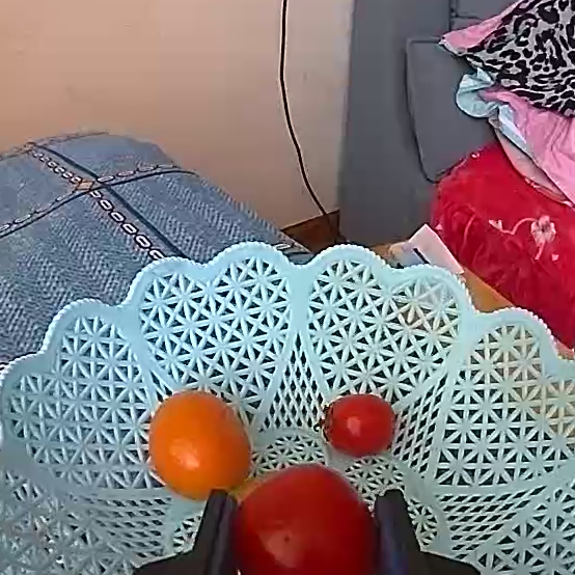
Q: With the camera as the reference point, is the small red tomato seen at (x=358, y=425) farther or closer than the large red tomato seen at (x=306, y=539)? Answer in JSON.
A: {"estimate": "farther"}
Q: Using the light blue lattice basket seen at (x=91, y=388) as the anchor, say whether the large red tomato seen at (x=306, y=539) is right or left of it in the image. Answer in JSON.
A: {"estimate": "right"}
Q: With respect to the small red tomato seen at (x=358, y=425), what is the relative position of the light blue lattice basket seen at (x=91, y=388) along the camera's left/right, up/down and forward/back axes? Answer in centimetres. Count left and down and forward as positive. Answer in JSON.
A: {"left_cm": 10.1, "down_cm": -1.4, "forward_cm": -1.3}
Q: Quick one: the small red tomato seen at (x=358, y=425) narrower than 1 centimetre? Answer in JSON.
A: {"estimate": false}
Q: The large red tomato seen at (x=306, y=539) doesn't move. Which direction in the frame, up or down, does the light blue lattice basket seen at (x=91, y=388) have to travel to reach it? Answer in JSON.
A: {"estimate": "down"}
